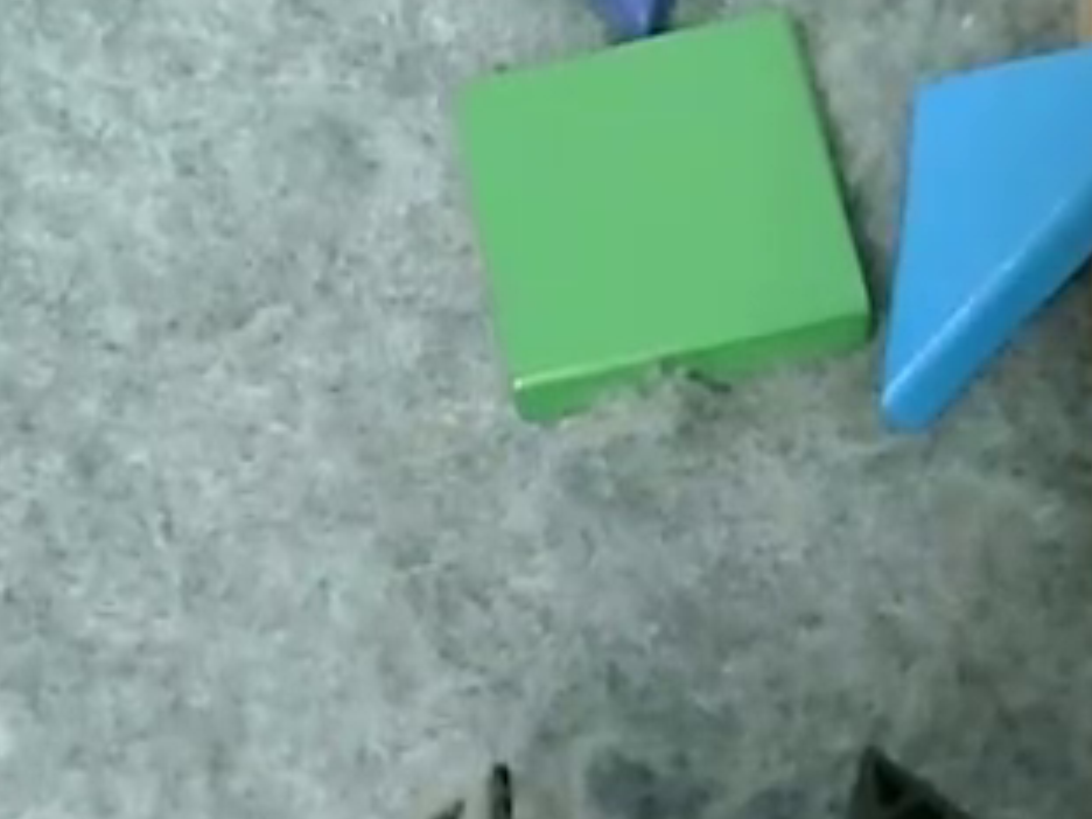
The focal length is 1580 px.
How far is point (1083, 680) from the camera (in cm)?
15.1
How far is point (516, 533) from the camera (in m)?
0.16
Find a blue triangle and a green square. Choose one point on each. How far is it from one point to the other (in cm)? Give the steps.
Blue triangle: at (1044, 152), depth ≈ 14.8 cm
Green square: at (656, 180), depth ≈ 15.5 cm
Gap in the image plane ≈ 3.6 cm
Depth gap = 15.5 - 14.8 = 0.7 cm
Straight-line distance = √(gap in the image plane² + depth gap²) = √(3.6² + 0.7²) = 3.7 cm
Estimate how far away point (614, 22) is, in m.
0.16
